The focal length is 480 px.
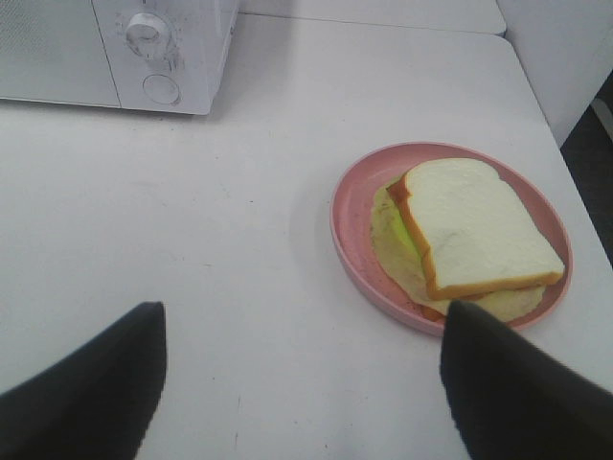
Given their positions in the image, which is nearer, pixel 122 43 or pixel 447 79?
pixel 122 43

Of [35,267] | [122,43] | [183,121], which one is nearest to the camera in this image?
[35,267]

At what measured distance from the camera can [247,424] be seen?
1.096 ft

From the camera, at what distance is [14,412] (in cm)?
7.0

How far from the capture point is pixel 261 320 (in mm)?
384

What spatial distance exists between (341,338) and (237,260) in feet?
0.370

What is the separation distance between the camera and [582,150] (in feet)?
5.256

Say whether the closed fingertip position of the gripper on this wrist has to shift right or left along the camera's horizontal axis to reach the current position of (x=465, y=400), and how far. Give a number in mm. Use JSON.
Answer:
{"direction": "right", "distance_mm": 35}

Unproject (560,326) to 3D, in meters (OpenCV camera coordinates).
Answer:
(0.211, 0.095, 0.400)

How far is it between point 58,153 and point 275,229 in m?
0.236

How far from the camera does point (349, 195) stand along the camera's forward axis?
1.485ft

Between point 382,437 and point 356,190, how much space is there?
0.216 metres

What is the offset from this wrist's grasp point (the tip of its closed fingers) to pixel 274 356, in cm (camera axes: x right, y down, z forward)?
(-2.5, 7.9, 24.5)

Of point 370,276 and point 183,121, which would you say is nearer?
point 370,276

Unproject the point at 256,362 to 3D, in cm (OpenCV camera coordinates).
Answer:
(-3.8, 11.4, 36.2)

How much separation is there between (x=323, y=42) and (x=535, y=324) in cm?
43.9

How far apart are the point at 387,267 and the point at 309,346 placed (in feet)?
0.302

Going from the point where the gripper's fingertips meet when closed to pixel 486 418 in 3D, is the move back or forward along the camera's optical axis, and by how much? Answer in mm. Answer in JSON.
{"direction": "back", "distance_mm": 22}

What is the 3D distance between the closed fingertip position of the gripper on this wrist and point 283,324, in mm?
270

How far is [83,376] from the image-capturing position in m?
0.082

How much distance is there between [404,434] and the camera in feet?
1.105

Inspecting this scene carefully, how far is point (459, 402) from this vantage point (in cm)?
11.1

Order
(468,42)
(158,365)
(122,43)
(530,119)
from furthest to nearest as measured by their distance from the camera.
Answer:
(468,42) → (530,119) → (122,43) → (158,365)

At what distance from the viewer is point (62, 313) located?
1.237ft

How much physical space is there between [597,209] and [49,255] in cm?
148.3

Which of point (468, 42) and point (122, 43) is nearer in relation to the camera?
point (122, 43)

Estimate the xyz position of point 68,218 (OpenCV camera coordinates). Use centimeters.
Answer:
(-21.5, 0.7, 43.5)
